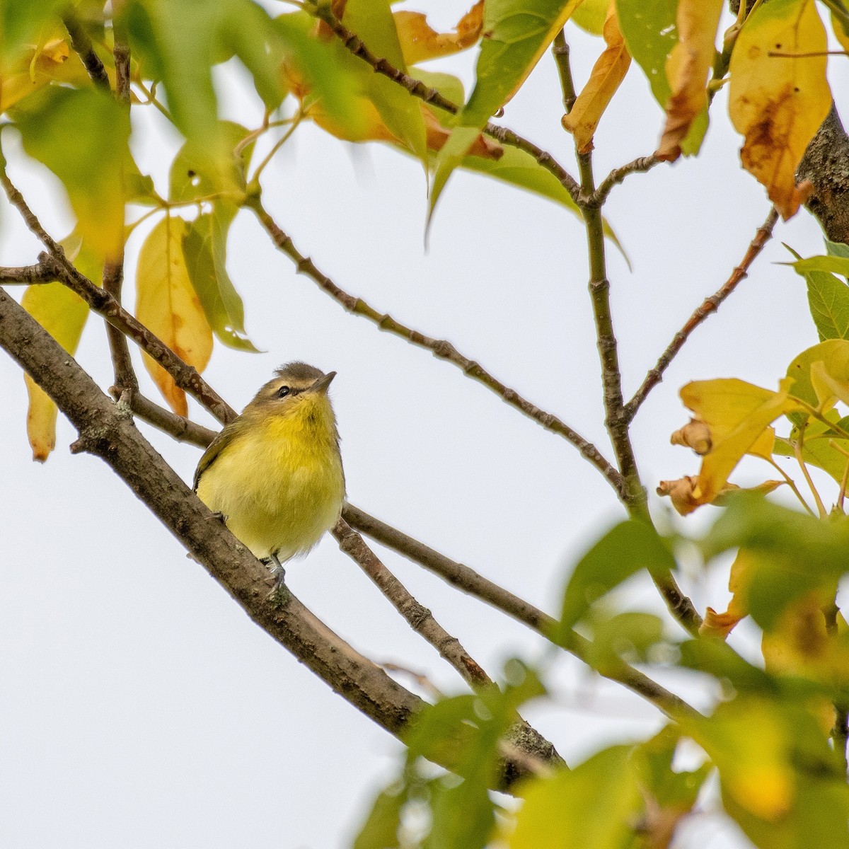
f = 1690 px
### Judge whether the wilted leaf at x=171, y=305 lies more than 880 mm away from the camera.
No

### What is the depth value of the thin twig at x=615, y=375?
584 mm

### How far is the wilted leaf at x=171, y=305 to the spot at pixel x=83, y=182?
269 mm

